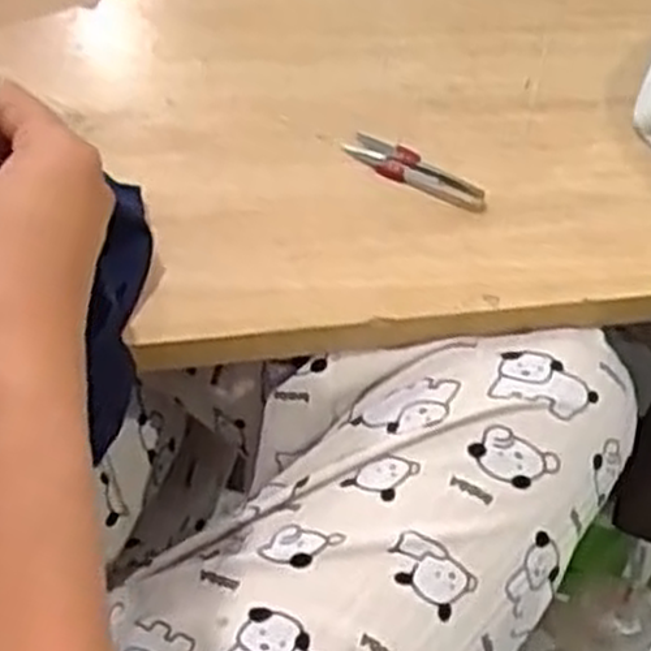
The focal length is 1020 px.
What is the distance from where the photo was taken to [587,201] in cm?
64.9

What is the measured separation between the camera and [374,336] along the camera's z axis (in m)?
0.59

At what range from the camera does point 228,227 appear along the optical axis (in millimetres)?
629

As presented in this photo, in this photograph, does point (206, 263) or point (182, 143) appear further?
point (182, 143)

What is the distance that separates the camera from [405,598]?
0.51 meters

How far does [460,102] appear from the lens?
27.75 inches

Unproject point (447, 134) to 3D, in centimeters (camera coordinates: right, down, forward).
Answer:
(8.2, -12.9, 67.8)

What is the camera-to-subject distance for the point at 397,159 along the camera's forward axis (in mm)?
663

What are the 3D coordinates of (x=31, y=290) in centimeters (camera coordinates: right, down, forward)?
(-10.0, -1.2, 36.0)

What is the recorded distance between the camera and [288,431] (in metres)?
0.61

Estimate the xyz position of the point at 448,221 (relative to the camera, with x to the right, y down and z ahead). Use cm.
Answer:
(7.7, -6.5, 63.2)

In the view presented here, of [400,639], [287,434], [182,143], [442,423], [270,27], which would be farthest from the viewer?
[270,27]

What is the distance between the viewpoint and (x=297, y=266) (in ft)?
2.00

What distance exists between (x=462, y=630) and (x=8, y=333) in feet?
0.93

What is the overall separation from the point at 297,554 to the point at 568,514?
0.15m

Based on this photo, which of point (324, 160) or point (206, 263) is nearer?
point (206, 263)

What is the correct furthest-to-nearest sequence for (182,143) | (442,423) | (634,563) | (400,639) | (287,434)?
(634,563), (182,143), (287,434), (442,423), (400,639)

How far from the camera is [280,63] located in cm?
73.8

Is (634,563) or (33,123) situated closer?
(33,123)

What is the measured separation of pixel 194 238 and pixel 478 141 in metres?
0.20

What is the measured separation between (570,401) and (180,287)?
0.760ft

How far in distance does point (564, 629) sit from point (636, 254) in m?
0.79

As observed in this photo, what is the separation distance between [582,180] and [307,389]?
0.23 metres
